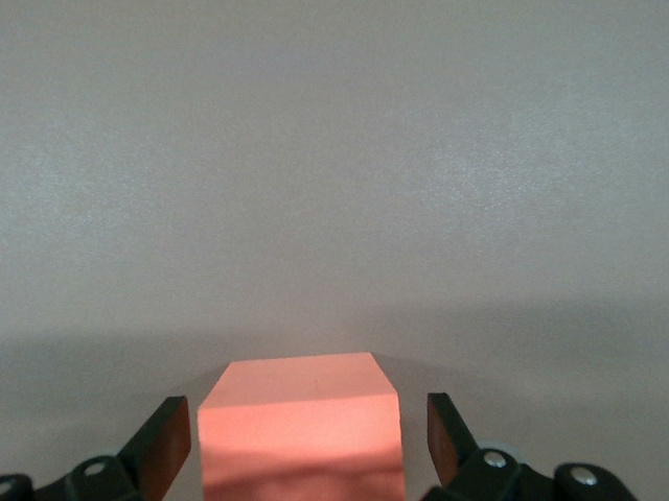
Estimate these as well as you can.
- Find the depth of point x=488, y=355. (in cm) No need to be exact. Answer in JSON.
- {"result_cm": 19}
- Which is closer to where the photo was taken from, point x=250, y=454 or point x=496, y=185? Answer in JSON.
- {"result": "point x=250, y=454"}
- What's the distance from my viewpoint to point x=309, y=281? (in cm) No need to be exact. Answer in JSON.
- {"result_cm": 18}
